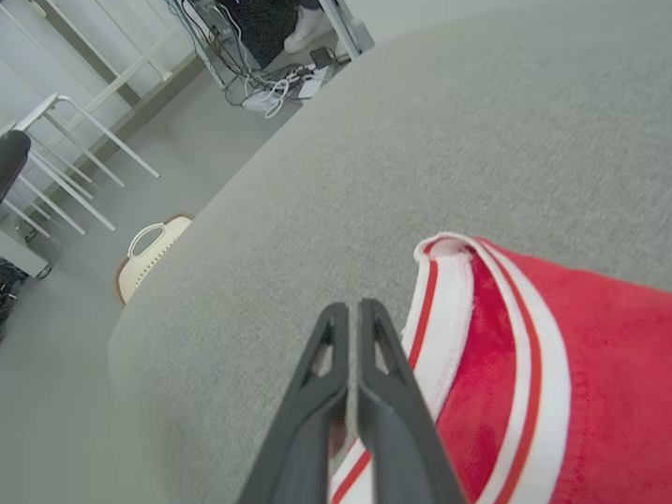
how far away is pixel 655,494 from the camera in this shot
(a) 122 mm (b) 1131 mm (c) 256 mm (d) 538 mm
a
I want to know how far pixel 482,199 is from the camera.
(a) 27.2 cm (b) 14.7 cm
a
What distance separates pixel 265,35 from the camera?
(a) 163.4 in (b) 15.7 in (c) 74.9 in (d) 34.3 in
c
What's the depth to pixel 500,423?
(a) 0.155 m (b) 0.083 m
a
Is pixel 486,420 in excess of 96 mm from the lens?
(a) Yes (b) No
a
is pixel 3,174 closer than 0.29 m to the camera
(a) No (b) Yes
b
